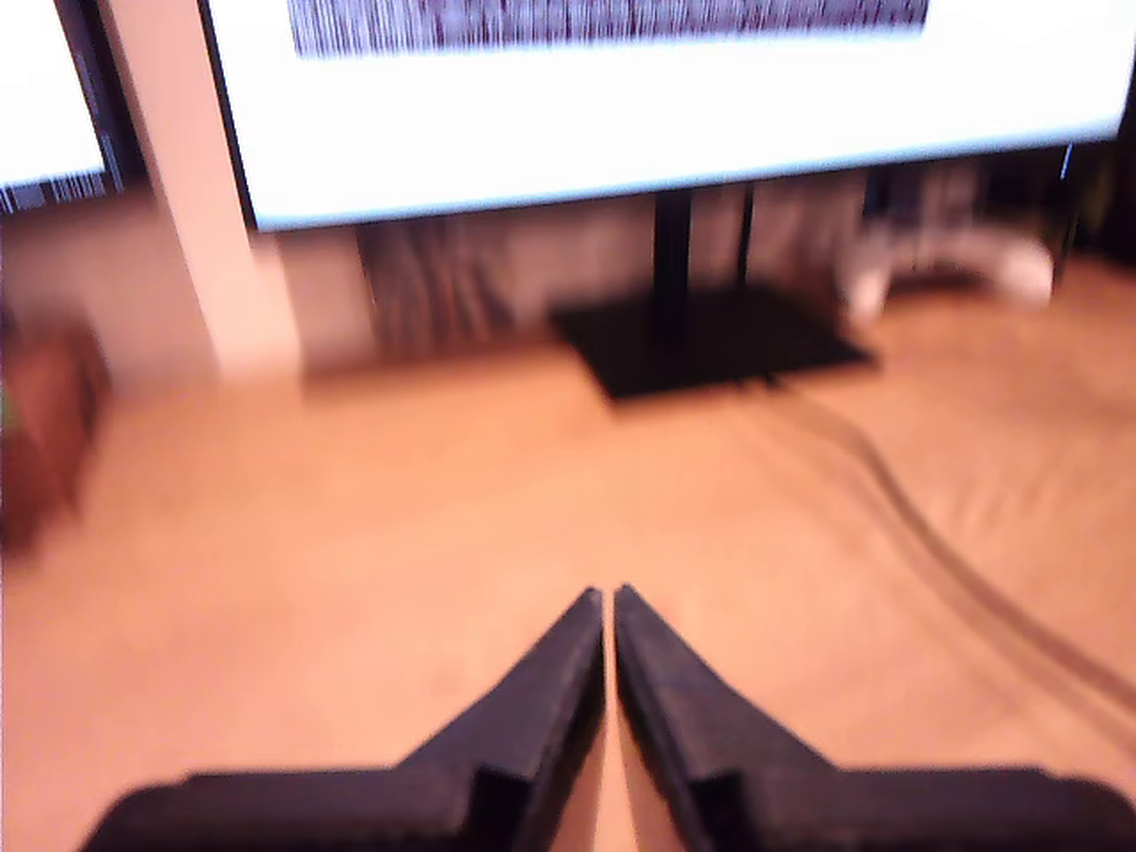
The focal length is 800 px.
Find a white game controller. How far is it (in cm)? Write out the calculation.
Location: (1012, 261)
Opposite edges: (836, 276), (1051, 257)
Span in the image = √((1051 - 836)² + (276 - 257)²) = 216 px
Physical span ≈ 15.4 cm
Depth = focal length × physical span / span in the image = 800 × 15.4 / 216 = 57.0 cm
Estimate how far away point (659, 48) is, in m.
0.423
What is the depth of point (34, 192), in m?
0.407
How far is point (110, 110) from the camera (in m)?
0.396
